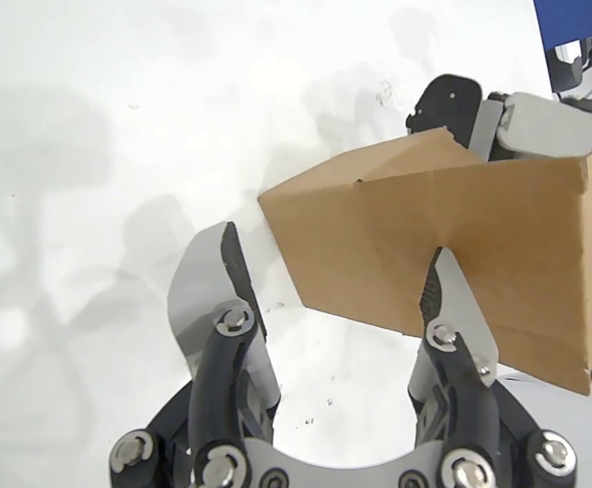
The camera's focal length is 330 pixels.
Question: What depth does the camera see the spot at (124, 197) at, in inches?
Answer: approximately 6.3 inches

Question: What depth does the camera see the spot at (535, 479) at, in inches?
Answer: approximately 2.3 inches

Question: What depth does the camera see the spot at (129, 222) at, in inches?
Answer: approximately 6.3 inches

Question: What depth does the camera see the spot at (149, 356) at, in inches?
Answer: approximately 6.6 inches

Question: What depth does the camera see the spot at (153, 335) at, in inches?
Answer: approximately 6.6 inches

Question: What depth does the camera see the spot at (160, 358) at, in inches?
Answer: approximately 6.7 inches

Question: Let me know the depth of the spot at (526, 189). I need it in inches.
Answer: approximately 3.3 inches

